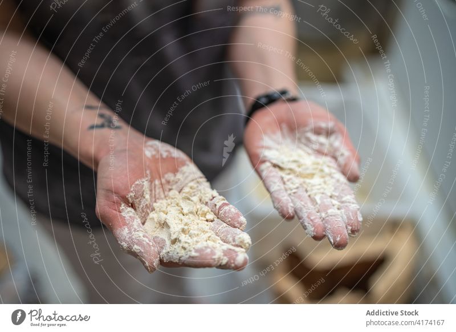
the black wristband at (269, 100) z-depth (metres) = 0.697
